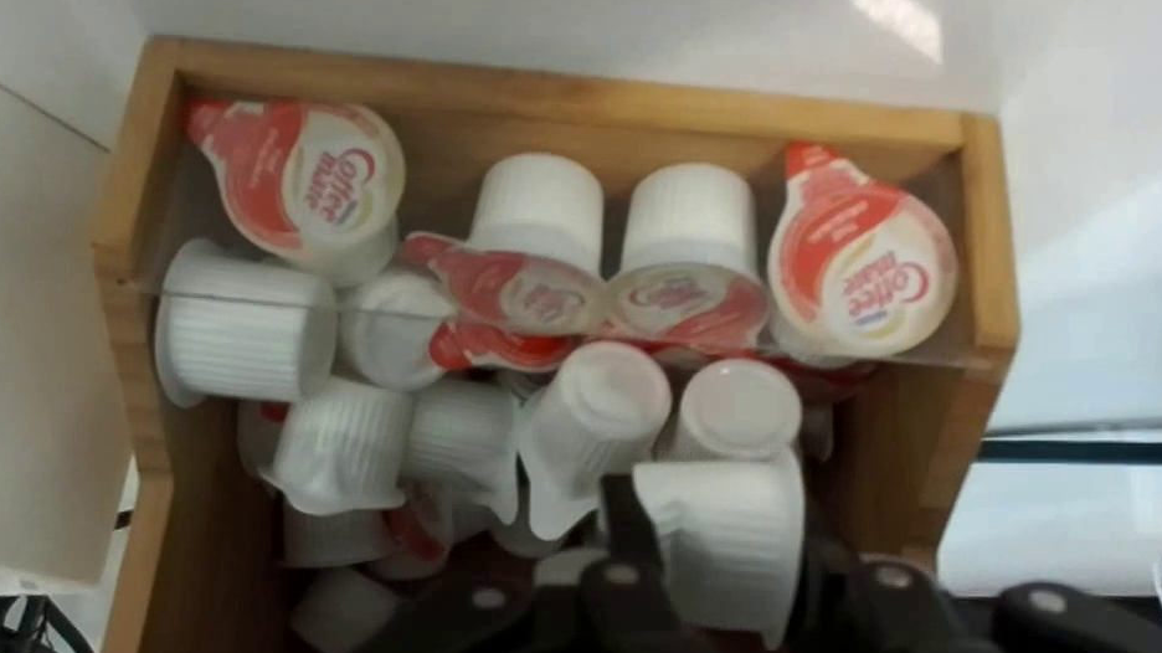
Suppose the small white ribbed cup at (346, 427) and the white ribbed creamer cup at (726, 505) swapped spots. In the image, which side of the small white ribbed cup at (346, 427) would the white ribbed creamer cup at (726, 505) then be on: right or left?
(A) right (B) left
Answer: (B) left
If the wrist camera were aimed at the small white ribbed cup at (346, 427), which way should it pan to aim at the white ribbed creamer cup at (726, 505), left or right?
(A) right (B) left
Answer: (A) right
